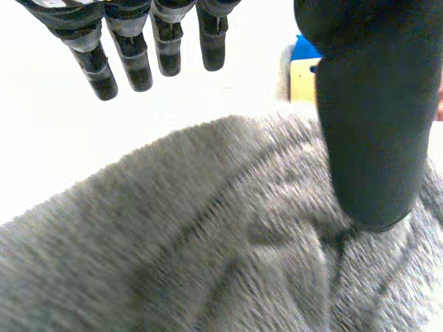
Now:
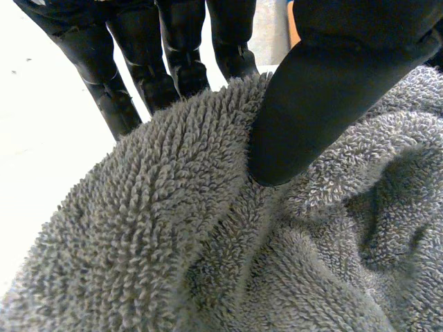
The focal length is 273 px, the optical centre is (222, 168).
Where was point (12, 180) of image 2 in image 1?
out of view
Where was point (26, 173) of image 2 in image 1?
out of view
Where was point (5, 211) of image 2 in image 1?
out of view
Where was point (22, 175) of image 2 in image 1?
out of view
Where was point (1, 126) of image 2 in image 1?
out of view
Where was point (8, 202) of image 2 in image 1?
out of view
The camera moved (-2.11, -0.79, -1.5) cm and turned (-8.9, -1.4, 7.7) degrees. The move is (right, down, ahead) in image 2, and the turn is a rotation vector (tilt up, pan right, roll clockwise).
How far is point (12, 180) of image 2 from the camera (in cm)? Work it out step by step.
Match in image 1: out of view, so can't triangulate
Estimated depth ≈ 44.4 cm
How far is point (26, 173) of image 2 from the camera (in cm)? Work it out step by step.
Match in image 1: out of view, so can't triangulate
Estimated depth ≈ 45.6 cm
